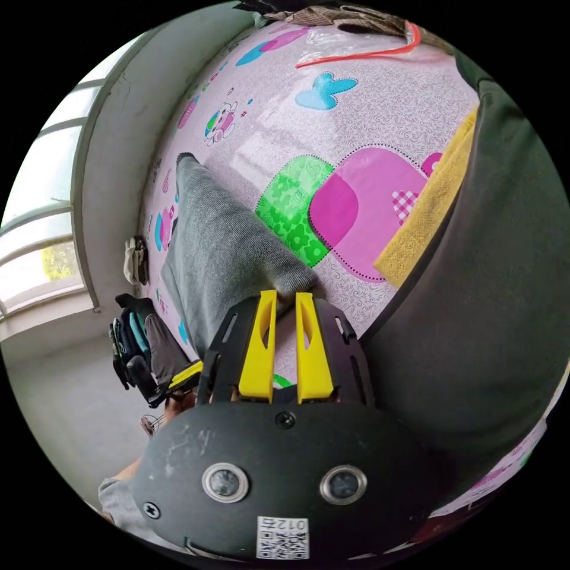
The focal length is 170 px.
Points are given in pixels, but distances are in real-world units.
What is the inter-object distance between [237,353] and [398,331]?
0.13m

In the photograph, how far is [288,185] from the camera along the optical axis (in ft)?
0.65

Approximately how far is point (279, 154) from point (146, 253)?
0.89 meters

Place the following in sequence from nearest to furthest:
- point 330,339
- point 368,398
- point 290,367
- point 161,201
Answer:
point 368,398 → point 330,339 → point 290,367 → point 161,201

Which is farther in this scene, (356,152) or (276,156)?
(276,156)

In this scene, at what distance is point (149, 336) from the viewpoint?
0.62 m

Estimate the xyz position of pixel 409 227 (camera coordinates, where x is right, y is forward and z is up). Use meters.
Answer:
(0.107, 0.111, 0.053)

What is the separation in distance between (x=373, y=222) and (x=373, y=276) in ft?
0.19

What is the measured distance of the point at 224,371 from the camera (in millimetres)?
64

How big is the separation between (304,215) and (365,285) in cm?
11.1

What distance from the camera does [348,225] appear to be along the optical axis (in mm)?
168

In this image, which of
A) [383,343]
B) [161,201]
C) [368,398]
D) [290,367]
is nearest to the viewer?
[368,398]

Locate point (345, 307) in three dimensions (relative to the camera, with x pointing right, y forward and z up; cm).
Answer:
(7.3, 18.8, -2.0)

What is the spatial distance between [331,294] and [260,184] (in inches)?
7.51

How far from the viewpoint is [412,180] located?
0.12 meters

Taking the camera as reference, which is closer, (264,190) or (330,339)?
(330,339)

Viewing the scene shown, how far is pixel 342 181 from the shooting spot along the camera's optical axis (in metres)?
0.16

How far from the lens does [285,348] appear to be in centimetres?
25.4

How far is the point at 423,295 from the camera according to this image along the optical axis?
105mm

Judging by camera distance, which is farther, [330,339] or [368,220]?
[368,220]

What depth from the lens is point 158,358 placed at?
549 mm

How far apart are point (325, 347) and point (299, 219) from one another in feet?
0.56

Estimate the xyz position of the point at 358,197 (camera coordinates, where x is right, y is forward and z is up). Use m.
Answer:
(0.081, 0.153, 0.100)
